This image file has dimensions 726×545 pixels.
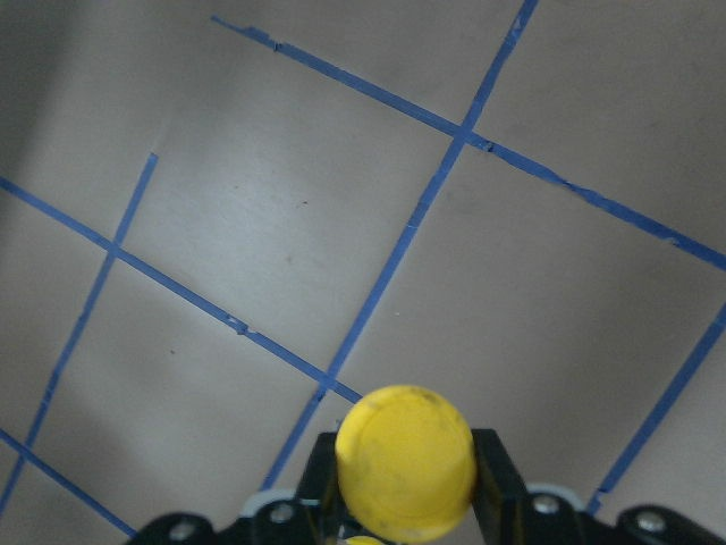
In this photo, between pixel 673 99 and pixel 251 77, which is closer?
pixel 673 99

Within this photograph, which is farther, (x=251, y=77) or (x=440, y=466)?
(x=251, y=77)

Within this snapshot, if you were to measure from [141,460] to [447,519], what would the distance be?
0.48 meters

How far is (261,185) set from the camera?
0.47m

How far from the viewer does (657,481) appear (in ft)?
1.35

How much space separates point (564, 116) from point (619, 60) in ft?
0.18

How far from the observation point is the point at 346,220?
45.5 cm

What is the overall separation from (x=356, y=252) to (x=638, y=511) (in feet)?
1.18

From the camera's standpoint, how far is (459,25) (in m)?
0.42

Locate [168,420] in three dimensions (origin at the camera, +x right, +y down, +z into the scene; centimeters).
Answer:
(-19.2, 14.3, 51.5)

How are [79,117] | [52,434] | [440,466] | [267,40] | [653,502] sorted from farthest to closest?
[52,434], [79,117], [267,40], [653,502], [440,466]

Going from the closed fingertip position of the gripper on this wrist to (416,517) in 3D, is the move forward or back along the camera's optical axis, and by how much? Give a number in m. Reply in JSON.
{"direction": "back", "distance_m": 0.025}

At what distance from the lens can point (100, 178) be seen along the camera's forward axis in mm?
510

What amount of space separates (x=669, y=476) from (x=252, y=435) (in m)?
0.35

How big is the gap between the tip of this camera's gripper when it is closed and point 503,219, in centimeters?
29.9

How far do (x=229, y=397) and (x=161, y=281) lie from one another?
5.06 inches

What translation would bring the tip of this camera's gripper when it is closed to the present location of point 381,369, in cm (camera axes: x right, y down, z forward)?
(0.3, 2.5, 29.8)

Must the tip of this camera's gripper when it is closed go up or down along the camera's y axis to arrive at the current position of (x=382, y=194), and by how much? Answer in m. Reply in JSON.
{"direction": "up", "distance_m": 0.125}

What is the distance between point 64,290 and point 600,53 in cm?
53.1

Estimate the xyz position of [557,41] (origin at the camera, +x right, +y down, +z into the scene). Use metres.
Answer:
(0.148, -0.178, 0.402)

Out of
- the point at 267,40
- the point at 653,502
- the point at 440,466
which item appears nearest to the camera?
the point at 440,466

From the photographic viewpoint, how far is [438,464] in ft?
0.46

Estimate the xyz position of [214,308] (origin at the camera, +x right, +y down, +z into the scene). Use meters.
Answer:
(-0.139, 0.032, 0.492)

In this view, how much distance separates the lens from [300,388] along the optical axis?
479 mm

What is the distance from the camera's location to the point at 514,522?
11.2 cm

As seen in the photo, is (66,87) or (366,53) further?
(66,87)

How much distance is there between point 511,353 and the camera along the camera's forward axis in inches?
16.98
